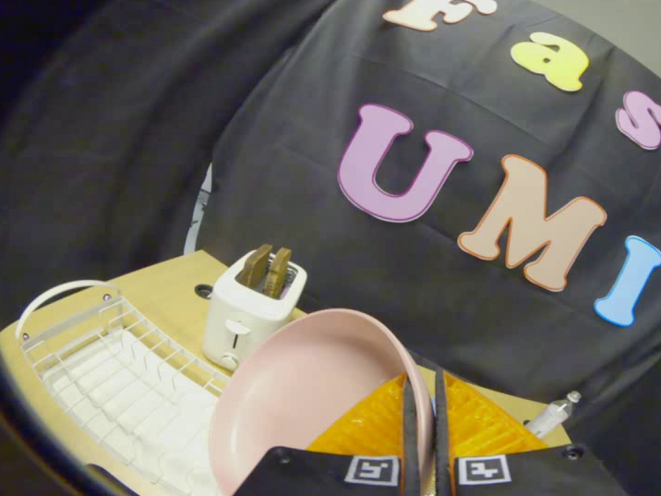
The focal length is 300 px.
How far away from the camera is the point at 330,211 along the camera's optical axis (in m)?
0.824

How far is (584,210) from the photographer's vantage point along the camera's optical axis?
1.910 feet

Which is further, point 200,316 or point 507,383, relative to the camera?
point 507,383

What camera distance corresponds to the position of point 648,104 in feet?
1.430

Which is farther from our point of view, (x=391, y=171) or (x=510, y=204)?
(x=391, y=171)

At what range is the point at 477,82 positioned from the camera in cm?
64.6

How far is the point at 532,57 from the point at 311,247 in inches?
36.62

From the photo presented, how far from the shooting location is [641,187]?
1.635 feet

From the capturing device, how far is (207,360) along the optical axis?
481mm

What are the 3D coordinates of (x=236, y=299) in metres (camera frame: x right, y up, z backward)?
(-0.146, -0.085, -0.439)

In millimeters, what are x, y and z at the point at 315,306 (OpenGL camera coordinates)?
(-51, -194, -886)

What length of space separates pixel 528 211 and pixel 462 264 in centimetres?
24.1

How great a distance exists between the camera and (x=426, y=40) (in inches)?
26.51

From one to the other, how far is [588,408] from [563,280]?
0.546 m

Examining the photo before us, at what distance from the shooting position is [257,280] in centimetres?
51.4

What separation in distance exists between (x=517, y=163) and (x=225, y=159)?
85.7cm

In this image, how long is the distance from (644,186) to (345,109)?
36.01 inches

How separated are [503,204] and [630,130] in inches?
20.90

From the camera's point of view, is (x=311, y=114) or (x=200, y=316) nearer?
(x=200, y=316)

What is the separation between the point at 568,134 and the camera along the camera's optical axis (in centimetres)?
57.0

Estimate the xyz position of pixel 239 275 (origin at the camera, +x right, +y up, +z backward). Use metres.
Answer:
(-0.160, -0.052, -0.508)
